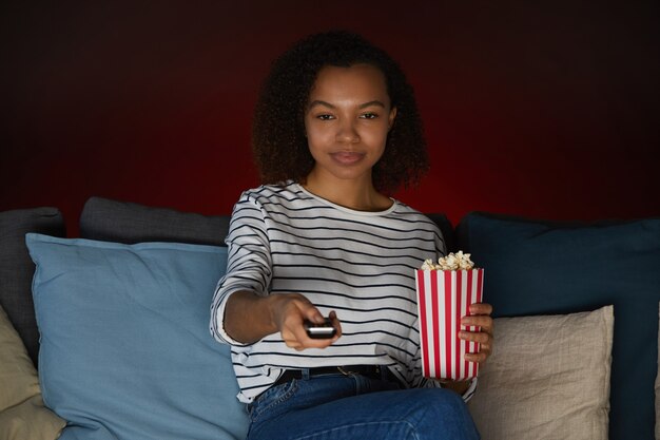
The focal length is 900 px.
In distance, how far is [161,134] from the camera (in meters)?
3.52

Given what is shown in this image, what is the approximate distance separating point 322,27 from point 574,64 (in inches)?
41.5

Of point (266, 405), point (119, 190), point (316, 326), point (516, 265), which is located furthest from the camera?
point (119, 190)

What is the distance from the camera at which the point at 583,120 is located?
372cm

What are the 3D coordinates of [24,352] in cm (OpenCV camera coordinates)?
(-72, 31, 212)

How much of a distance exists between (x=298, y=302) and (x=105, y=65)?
2.42 metres

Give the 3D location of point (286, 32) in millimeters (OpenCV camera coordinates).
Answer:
(-175, -752, 3600)

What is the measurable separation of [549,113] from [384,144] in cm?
178

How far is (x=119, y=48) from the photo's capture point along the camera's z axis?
349cm

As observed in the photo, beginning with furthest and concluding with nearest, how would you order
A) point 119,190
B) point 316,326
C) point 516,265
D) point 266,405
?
point 119,190 > point 516,265 > point 266,405 > point 316,326

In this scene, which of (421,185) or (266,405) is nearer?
(266,405)

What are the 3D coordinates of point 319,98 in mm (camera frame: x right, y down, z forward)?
(-23, -283, 2096)

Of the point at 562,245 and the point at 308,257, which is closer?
the point at 308,257

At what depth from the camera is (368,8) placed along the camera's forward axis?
365cm

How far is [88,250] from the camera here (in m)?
2.14

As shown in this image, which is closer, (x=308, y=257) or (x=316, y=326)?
(x=316, y=326)

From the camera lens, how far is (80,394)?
2023 mm

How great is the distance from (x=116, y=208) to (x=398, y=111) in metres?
0.78

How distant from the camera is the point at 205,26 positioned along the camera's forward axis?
3.54 m

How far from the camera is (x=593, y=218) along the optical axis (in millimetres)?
3691

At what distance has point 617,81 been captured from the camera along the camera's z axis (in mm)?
3734

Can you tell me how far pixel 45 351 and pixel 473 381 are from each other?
0.98m

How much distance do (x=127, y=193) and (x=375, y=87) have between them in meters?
1.66
